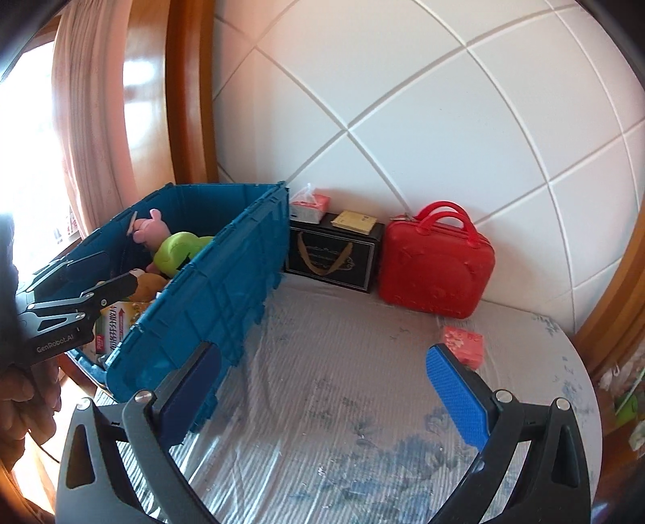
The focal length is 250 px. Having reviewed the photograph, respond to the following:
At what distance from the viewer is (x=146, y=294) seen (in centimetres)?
38.8

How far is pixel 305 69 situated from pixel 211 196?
0.457m

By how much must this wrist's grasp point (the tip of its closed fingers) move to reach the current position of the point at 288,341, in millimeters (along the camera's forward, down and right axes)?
(450, 130, -83)

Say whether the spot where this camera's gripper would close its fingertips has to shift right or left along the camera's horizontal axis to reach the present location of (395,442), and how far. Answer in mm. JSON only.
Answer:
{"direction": "right", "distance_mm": 140}

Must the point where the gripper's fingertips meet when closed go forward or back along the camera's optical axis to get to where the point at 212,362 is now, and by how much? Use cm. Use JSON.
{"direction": "back", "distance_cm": 2.9}

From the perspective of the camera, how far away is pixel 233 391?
0.459 metres

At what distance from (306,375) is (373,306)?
0.283m

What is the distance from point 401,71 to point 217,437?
91.9cm

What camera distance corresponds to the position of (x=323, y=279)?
73.8 centimetres

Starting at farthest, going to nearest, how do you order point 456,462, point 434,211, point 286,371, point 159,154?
point 159,154 > point 434,211 > point 286,371 > point 456,462

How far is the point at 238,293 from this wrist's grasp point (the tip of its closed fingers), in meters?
0.309

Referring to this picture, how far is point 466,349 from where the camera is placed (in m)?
0.496

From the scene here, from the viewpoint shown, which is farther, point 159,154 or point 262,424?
point 159,154

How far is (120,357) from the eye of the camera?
0.178 metres

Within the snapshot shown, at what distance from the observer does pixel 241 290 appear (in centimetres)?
41.1

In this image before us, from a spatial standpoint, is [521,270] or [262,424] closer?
[262,424]

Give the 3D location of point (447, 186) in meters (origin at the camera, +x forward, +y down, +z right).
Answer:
(0.579, -0.234, 0.337)

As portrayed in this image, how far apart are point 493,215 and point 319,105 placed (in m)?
0.575

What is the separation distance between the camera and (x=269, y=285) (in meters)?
0.544

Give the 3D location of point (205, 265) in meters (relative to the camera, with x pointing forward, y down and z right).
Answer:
(0.320, -0.010, -0.163)

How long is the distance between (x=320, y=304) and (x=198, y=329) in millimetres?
419

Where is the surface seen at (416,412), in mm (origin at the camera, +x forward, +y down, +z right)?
(430, 291, 195)

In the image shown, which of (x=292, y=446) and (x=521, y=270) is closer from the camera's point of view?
(x=292, y=446)

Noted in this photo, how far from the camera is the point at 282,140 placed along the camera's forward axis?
66.3 centimetres

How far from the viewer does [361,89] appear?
1.664ft

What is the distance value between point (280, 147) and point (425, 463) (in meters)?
0.883

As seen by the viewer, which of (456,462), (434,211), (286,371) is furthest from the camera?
(434,211)
